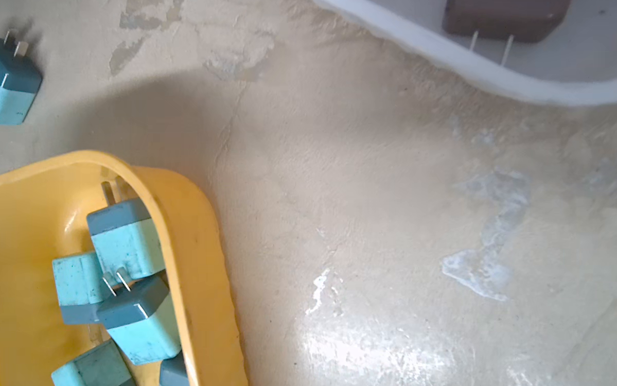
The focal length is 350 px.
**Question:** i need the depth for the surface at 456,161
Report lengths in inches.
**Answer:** Close to 7.0 in.

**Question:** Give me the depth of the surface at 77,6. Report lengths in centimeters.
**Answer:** Somewhere near 23.7 cm.

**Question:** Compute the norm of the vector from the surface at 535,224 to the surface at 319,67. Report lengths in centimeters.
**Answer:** That's roughly 12.7 cm.

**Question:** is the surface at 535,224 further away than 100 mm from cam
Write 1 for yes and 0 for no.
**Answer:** 1

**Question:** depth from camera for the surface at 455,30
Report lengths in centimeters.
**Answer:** Maybe 16.0 cm.

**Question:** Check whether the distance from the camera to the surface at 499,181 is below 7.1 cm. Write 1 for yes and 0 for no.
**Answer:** 0

